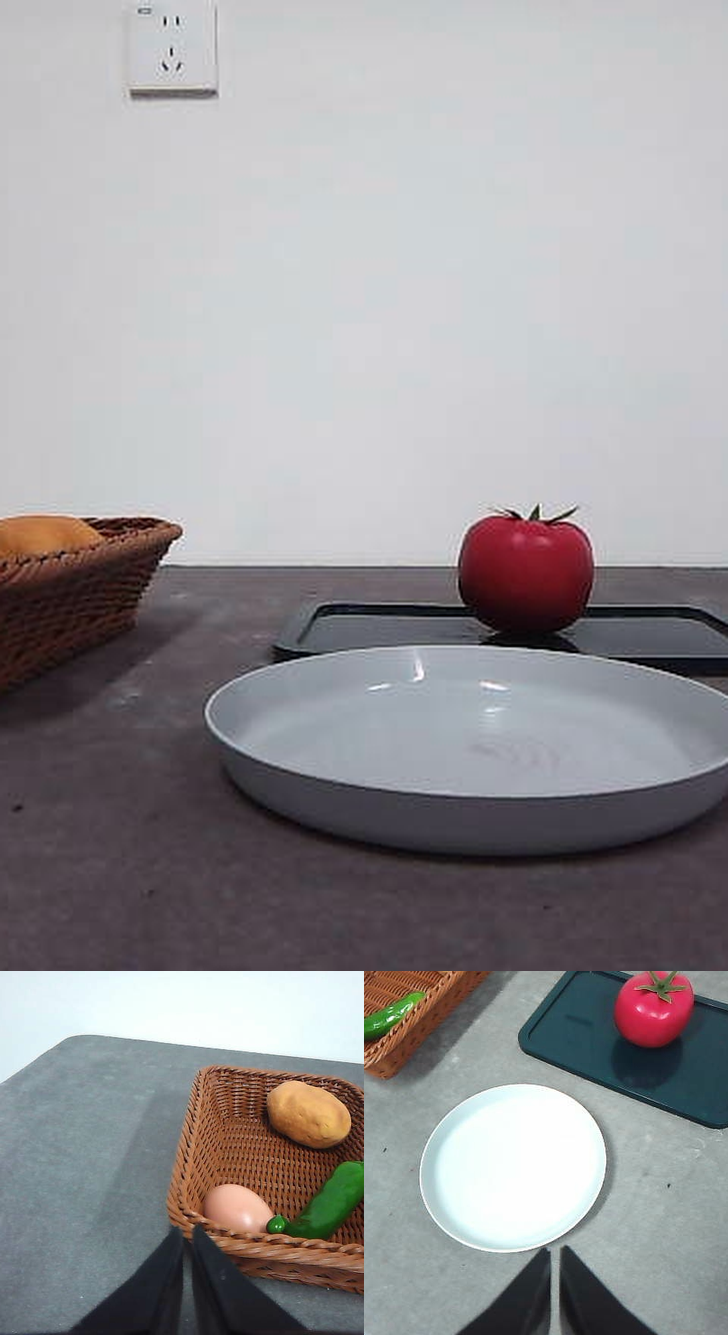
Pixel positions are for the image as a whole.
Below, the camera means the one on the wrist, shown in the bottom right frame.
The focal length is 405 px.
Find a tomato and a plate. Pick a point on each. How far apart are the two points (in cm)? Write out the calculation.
Tomato: at (654, 1007), depth ≈ 41.3 cm
Plate: at (514, 1167), depth ≈ 41.3 cm
Offset in the image plane ≈ 21.6 cm
Depth offset = 41.3 - 41.3 = 0.0 cm
Distance = √(offset in the image plane² + depth offset²) = √(21.6² + 0.0²) = 21.6 cm
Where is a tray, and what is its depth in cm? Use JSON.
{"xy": [717, 1055], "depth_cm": 45.2}
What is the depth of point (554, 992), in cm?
51.9
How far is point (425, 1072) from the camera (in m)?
0.488
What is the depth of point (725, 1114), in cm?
41.2
